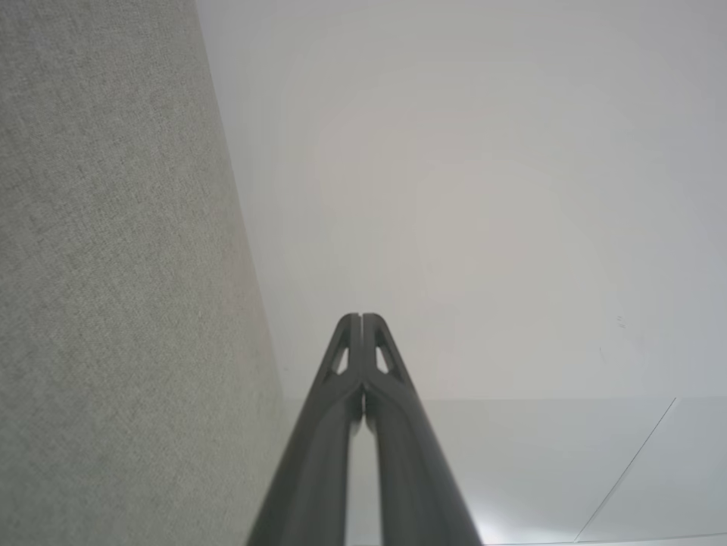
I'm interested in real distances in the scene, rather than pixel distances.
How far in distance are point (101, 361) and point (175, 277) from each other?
2.79 inches

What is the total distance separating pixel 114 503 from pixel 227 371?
12.6cm

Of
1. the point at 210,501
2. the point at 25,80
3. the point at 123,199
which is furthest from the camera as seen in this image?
the point at 210,501

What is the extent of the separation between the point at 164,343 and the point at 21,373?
0.087 m

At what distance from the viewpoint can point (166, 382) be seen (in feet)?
0.740

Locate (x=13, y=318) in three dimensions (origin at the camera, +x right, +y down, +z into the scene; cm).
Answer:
(-13.0, 1.7, 13.5)

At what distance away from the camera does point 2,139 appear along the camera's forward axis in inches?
5.08

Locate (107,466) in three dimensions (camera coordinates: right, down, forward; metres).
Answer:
(-0.126, 0.095, 0.180)

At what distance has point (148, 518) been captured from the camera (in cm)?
20.9

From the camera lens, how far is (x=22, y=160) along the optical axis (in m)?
0.137

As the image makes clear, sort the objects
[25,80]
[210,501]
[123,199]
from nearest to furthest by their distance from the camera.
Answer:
[25,80]
[123,199]
[210,501]

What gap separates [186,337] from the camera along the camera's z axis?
247 mm

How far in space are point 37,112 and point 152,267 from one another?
9.5cm

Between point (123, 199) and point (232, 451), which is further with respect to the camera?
point (232, 451)

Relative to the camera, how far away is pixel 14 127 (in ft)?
0.436

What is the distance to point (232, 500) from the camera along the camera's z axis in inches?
12.31

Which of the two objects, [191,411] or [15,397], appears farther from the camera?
[191,411]

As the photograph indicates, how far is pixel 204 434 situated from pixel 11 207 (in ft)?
0.641

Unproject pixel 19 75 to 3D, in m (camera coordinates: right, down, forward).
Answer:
(-0.131, -0.075, 0.134)

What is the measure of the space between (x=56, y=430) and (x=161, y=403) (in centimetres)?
6.9

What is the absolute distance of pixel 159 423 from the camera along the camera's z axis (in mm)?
219

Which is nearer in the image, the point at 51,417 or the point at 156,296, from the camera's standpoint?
the point at 51,417

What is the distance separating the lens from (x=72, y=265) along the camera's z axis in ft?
0.528
